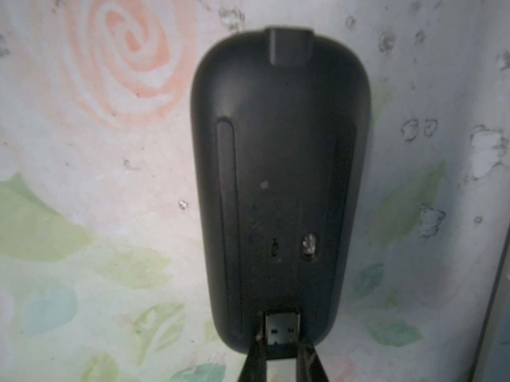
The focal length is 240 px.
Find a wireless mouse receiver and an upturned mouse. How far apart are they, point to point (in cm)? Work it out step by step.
Wireless mouse receiver: pixel (281, 328), depth ≈ 8.8 cm
Upturned mouse: pixel (278, 163), depth ≈ 7.1 cm
Offset across the image ≈ 5.4 cm
Depth offset = 8.8 − 7.1 = 1.7 cm
Straight-line distance = √(offset across the image² + depth offset²) = √(5.4² + 1.7²) = 5.7 cm
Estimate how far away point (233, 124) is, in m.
0.067
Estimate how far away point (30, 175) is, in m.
0.089
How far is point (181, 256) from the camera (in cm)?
10.7
